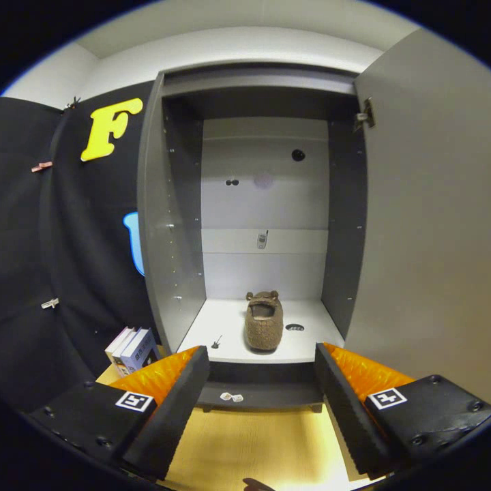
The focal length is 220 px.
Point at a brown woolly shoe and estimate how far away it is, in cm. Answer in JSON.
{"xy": [262, 309], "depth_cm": 45.0}
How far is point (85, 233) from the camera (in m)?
0.69
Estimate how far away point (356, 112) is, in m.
0.32
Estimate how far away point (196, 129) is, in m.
0.47
